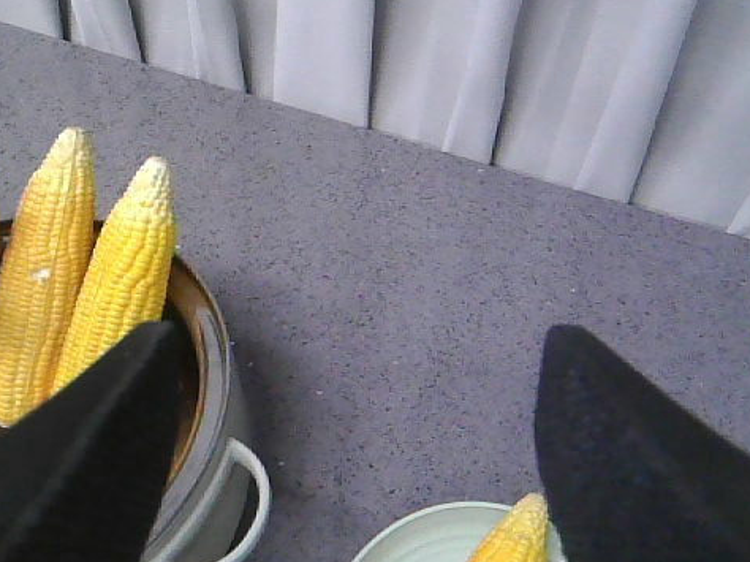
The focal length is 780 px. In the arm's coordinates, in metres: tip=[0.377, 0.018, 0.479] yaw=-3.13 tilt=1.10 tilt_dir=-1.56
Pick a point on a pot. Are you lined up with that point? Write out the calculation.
Pot: pixel (190, 554)
Spot straight below the gripper: below the picture
Gap right in the picture ~ -0.081 m
Gap up in the picture ~ 0.070 m
Picture right, in the arm's axes = (cos(yaw), sin(yaw)) = (cos(-3.13), sin(-3.13)) = (-1.000, -0.012)
Picture up, in the arm's axes = (-sin(yaw), cos(yaw)) = (0.012, -1.000)
Move = gap right * picture right + gap up * picture up = -0.081 * (-1.000, -0.012) + 0.070 * (0.012, -1.000) = (0.082, -0.069) m
New position = tip + move = (0.377, 0.018) + (0.082, -0.069) = (0.459, -0.051) m
Distance to move = sqrt(0.082**2 + (-0.069)**2) = 0.107 m
Lined up (within 0.02 m)? 0.107 >= 0.02, so no
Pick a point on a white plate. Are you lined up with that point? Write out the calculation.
White plate: pixel (418, 554)
Spot straight below the gripper: below the picture
Gap right in the picture ~ 0.040 m
Gap up in the picture ~ 0.096 m
Picture right, in the arm's axes = (cos(yaw), sin(yaw)) = (cos(-3.13), sin(-3.13)) = (-1.000, -0.012)
Picture up, in the arm's axes = (-sin(yaw), cos(yaw)) = (0.012, -1.000)
Move = gap right * picture right + gap up * picture up = 0.040 * (-1.000, -0.012) + 0.096 * (0.012, -1.000) = (-0.039, -0.096) m
New position = tip + move = (0.377, 0.018) + (-0.039, -0.096) = (0.338, -0.078) m
Distance to move = sqrt((-0.039)**2 + (-0.096)**2) = 0.104 m
Lined up (within 0.02 m)? 0.104 >= 0.02, so no
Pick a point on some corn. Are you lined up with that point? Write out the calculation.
Corn: pixel (45, 258)
Spot straight below the gripper: below the picture
Gap right in the picture ~ -0.175 m
Gap up in the picture ~ 0.209 m
Picture right, in the arm's axes = (cos(yaw), sin(yaw)) = (cos(-3.13), sin(-3.13)) = (-1.000, -0.012)
Picture up, in the arm's axes = (-sin(yaw), cos(yaw)) = (0.012, -1.000)
Move = gap right * picture right + gap up * picture up = -0.175 * (-1.000, -0.012) + 0.209 * (0.012, -1.000) = (0.178, -0.207) m
New position = tip + move = (0.377, 0.018) + (0.178, -0.207) = (0.555, -0.189) m
Distance to move = sqrt(0.178**2 + (-0.207)**2) = 0.273 m
Lined up (within 0.02 m)? 0.273 >= 0.02, so no
